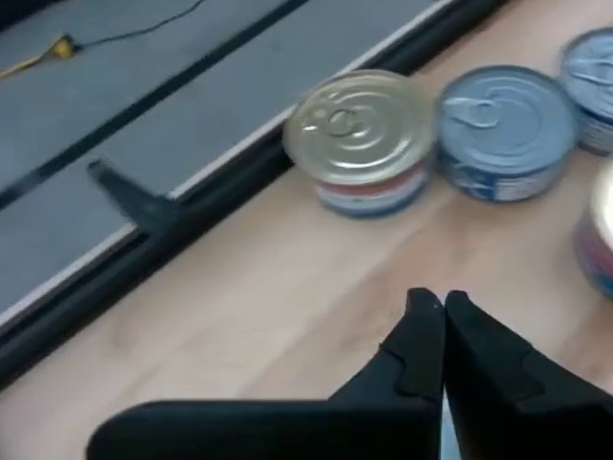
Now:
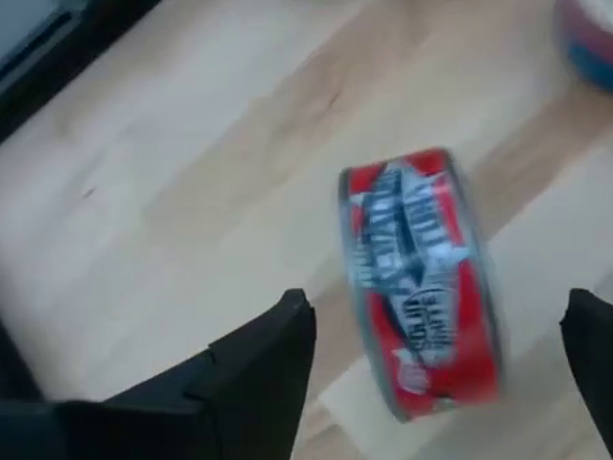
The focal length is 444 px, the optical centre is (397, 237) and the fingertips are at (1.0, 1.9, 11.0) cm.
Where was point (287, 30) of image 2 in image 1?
[342, 250]
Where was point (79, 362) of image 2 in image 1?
out of view
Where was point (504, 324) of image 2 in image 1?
out of view
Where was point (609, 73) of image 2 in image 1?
out of view
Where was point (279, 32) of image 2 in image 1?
[336, 251]
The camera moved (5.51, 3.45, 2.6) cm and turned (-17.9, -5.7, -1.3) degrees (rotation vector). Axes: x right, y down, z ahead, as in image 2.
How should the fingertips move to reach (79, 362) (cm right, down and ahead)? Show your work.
Same point in image 1: out of view, so can't triangulate
Depth by eye ≈ 21.5 cm
Right of the camera ≈ -15.6 cm
Down from the camera ≈ 6.1 cm
Offset = (right, down, depth) - fingertips = (-15.6, 6.1, 21.5) - (1.0, 1.9, 11.0) = (-16.6, 4.2, 10.5) cm
Between the fingers? no
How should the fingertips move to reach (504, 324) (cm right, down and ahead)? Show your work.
Same point in image 1: out of view, so can't triangulate
Depth by eye ≈ 18.8 cm
Right of the camera = (x - centre x) · depth / focal length = (504 - 397) · 18.8 / 444 = 4.5 cm
Down from the camera = (y - centre y) · depth / focal length = (324 - 237) · 18.8 / 444 = 3.7 cm
Offset = (right, down, depth) - fingertips = (4.5, 3.7, 18.8) - (1.0, 1.9, 11.0) = (3.5, 1.8, 7.8) cm
Between the fingers? no
